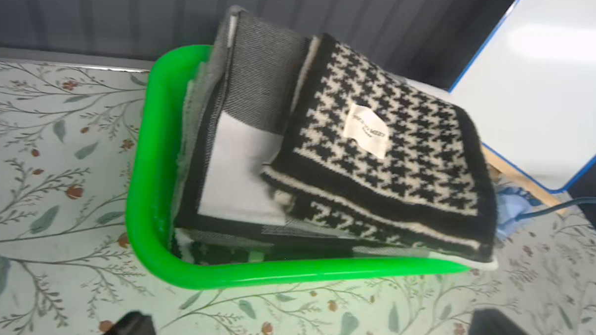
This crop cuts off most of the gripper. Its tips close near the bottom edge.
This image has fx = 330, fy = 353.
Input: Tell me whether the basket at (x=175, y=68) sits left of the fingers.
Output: yep
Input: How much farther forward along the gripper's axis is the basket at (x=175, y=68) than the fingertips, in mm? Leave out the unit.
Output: 298
